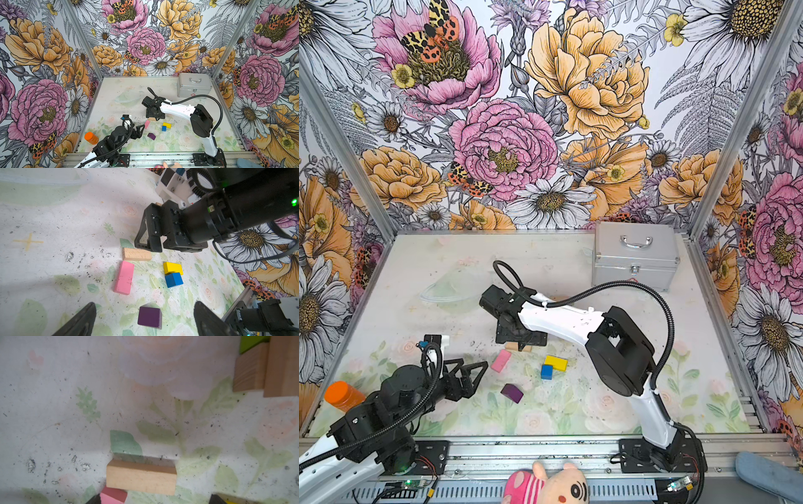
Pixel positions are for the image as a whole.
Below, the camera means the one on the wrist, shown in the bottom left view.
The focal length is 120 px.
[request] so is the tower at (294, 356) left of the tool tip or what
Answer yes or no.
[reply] No
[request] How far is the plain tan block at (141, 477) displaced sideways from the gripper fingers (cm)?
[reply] Left 1.4 cm
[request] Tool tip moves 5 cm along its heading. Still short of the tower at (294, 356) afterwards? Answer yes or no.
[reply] No
